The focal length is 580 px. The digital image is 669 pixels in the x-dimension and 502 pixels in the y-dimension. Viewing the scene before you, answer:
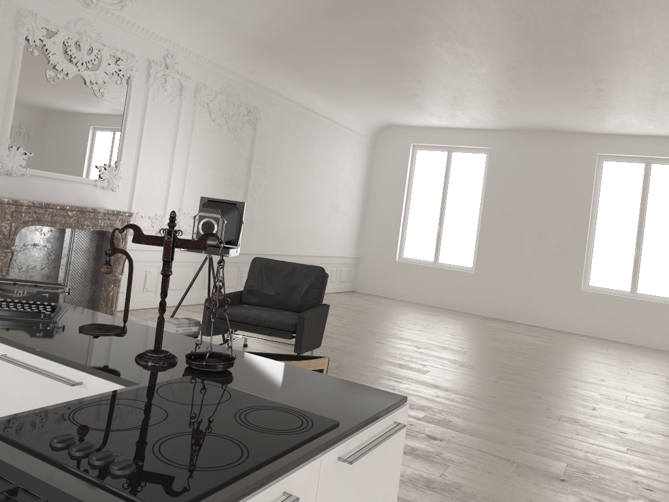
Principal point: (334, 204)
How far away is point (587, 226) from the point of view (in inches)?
434

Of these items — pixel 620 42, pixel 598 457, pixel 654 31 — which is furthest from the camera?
pixel 620 42

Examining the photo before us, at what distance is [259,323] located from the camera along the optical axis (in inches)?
202

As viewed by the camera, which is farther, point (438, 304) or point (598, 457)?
point (438, 304)

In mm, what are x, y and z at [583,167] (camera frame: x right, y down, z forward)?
(4801, -716, 11154)

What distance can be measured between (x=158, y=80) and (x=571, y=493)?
6263mm

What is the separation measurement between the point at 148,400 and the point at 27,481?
480 mm

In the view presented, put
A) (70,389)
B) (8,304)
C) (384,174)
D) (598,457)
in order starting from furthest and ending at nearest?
(384,174) > (598,457) > (8,304) > (70,389)

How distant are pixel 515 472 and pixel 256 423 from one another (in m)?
2.86

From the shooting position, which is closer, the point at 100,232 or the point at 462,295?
the point at 100,232

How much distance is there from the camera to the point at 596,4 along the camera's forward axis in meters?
5.51

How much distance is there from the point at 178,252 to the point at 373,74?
13.1 ft

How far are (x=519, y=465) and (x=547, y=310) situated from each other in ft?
26.2

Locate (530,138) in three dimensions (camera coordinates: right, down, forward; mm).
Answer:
(3962, -1342, 11655)

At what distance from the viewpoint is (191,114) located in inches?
312

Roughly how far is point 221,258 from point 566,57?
21.1ft

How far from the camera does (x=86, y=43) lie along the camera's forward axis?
6307 mm

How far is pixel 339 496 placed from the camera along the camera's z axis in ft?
4.67

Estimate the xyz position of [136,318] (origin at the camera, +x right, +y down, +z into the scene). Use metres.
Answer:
(-2.34, 1.34, 6.82)

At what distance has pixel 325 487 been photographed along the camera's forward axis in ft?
4.43

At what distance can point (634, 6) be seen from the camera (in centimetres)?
543

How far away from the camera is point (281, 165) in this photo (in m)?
10.00

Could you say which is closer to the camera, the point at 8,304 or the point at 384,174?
the point at 8,304
